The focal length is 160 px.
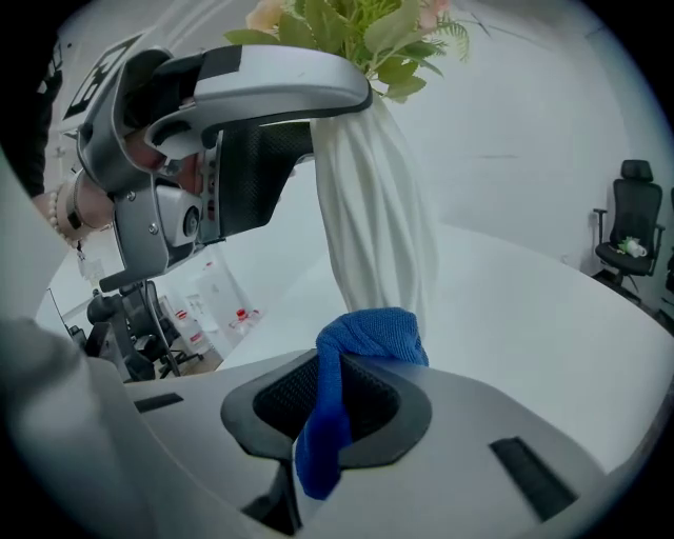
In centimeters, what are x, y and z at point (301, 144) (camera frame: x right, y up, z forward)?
(-2.5, 9.0, 9.5)

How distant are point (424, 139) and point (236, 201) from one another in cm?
93.4

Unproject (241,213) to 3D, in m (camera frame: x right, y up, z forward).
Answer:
(-0.071, 0.043, 0.106)

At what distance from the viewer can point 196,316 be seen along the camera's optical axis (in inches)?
39.35

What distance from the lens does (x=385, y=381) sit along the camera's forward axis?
0.216 ft

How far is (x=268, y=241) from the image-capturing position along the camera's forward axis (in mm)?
965

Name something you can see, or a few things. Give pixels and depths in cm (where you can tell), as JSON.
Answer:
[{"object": "vase", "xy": [374, 227]}, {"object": "blue cloth", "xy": [363, 334], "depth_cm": 9.7}]

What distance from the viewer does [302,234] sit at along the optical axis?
0.902m

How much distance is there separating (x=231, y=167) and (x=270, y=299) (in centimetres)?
116.9

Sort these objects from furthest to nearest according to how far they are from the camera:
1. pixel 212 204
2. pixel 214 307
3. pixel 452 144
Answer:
pixel 214 307 > pixel 452 144 > pixel 212 204

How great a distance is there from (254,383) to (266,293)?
3.845ft

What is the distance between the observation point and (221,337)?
1.001 meters

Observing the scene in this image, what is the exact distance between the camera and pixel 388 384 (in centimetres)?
6.4

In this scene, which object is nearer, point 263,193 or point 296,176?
point 263,193

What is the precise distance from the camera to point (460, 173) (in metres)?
0.621

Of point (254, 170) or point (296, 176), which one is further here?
point (296, 176)

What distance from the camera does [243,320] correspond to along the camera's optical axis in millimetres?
1007

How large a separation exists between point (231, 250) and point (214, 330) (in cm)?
62.1
